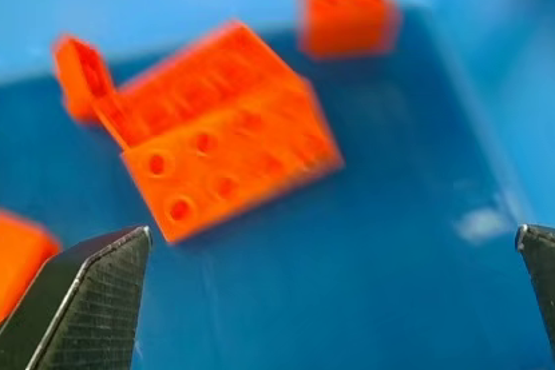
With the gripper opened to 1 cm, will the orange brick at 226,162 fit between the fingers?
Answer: No.
